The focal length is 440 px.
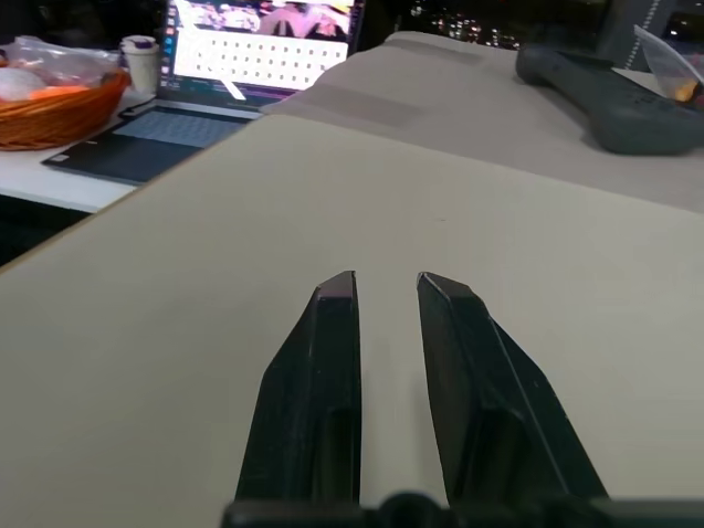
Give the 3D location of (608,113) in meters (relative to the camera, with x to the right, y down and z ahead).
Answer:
(0.179, -0.106, 0.302)

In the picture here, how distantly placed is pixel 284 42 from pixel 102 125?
0.295 metres

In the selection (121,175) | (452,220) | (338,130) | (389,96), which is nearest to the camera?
(452,220)

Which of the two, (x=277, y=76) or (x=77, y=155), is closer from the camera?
(x=77, y=155)

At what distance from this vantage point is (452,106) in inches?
14.26

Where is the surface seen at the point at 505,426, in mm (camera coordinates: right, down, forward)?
(22, 24, 63)

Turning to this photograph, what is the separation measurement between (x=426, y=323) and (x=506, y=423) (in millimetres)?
28

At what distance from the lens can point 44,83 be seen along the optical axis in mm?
611

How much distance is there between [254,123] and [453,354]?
0.884 feet

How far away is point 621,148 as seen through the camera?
0.996 feet

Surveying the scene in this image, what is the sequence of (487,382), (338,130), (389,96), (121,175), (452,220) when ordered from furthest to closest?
1. (121,175)
2. (389,96)
3. (338,130)
4. (452,220)
5. (487,382)

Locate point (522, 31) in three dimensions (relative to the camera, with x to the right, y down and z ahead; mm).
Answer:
(349, -479, 887)

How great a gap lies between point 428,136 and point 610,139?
0.129 meters

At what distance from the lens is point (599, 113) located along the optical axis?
12.21 inches

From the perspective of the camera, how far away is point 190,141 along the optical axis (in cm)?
59.8

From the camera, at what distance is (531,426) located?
0.200 feet

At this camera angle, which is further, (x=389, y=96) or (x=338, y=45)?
(x=338, y=45)

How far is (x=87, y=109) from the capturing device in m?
0.571

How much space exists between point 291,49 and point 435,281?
0.688 m

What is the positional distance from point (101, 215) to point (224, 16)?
23.62 inches

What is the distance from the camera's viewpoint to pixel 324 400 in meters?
0.062

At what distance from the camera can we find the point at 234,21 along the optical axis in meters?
0.669

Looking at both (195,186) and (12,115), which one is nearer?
(195,186)
